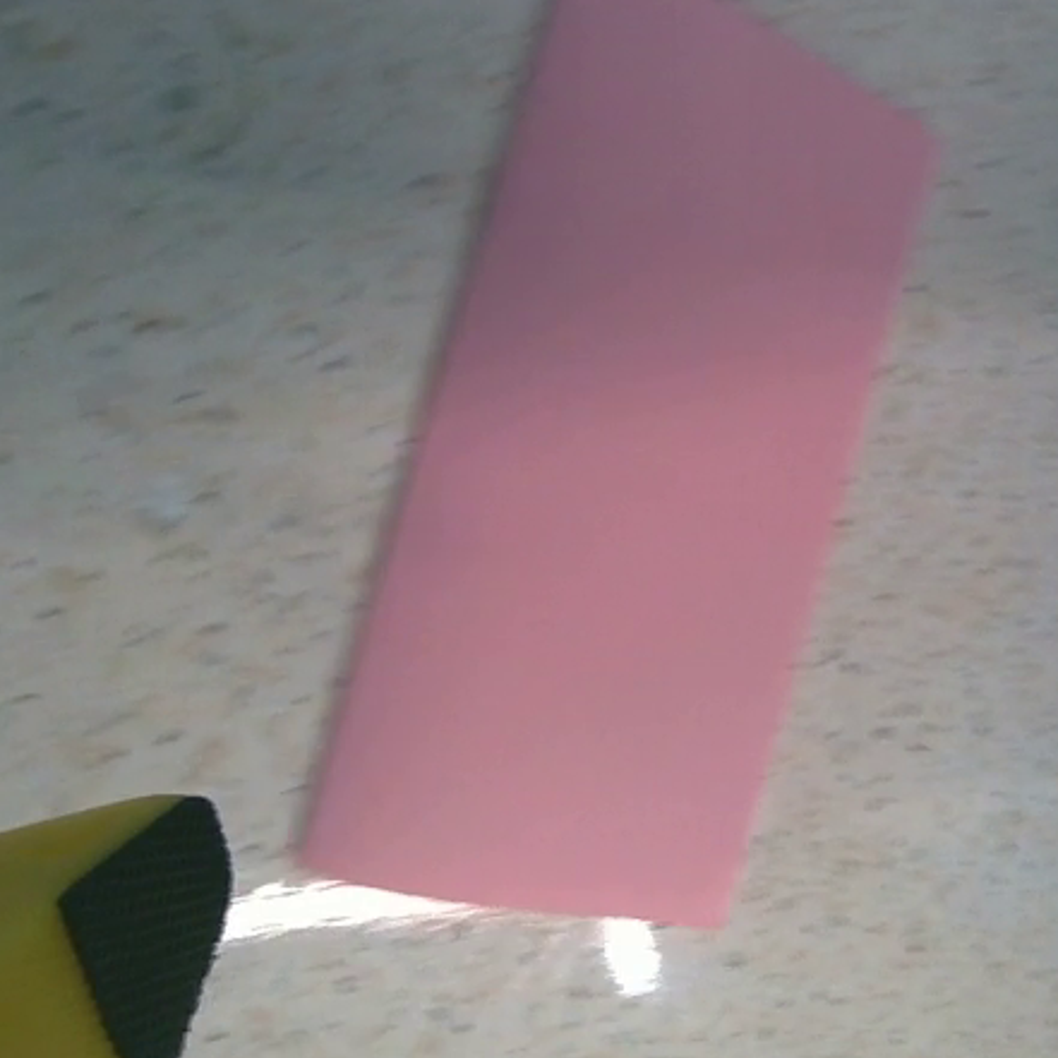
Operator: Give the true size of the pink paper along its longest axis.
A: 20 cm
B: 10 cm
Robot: A
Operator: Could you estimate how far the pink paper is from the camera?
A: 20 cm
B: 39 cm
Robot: A
